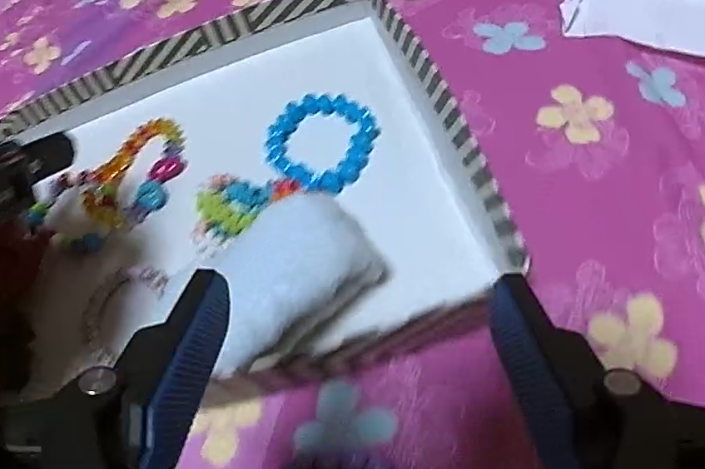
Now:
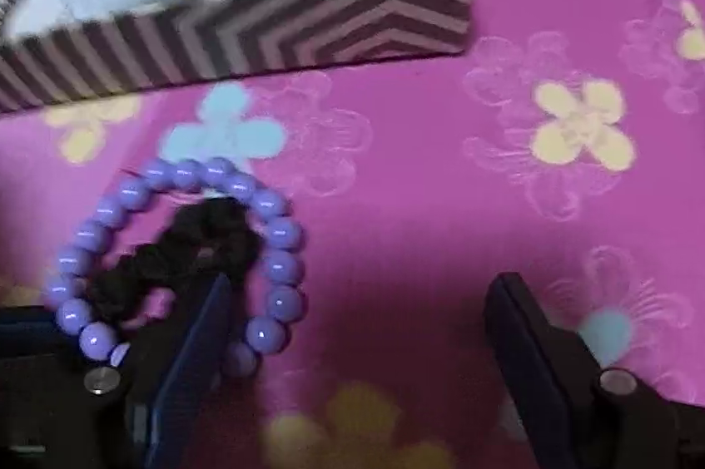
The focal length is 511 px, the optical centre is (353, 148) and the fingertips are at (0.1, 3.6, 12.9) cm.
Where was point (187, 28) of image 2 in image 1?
[300, 367]
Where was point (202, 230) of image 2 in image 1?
out of view
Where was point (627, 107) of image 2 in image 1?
[665, 313]
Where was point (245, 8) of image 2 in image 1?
[347, 347]
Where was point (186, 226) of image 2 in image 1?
out of view
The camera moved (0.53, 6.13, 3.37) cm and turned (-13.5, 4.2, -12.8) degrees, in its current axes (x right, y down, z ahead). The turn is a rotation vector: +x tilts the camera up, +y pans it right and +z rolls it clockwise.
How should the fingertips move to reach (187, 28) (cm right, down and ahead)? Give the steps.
In image 1: (300, 367)
Lens distortion: too large to triangulate
Depth: about 13.6 cm
Right of the camera: about -4.7 cm
Down from the camera: about -3.4 cm
Offset = (right, down, depth) - fingertips = (-4.7, -3.4, 13.6) - (0.1, 3.6, 12.9) = (-4.8, -7.0, 0.7) cm
Would the fingertips close on that exact spot? no
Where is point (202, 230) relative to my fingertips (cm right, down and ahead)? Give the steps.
In image 1: out of view, so can't triangulate
Depth: about 12.8 cm
Right of the camera = (x - centre x) * depth / focal length = (202 - 353) * 12.8 / 511 = -3.8 cm
Down from the camera = (y - centre y) * depth / focal length = (230 - 148) * 12.8 / 511 = 2.1 cm
Offset = (right, down, depth) - fingertips = (-3.8, 2.1, 12.8) - (0.1, 3.6, 12.9) = (-3.9, -1.5, -0.1) cm
Would the fingertips close on that exact spot? maybe
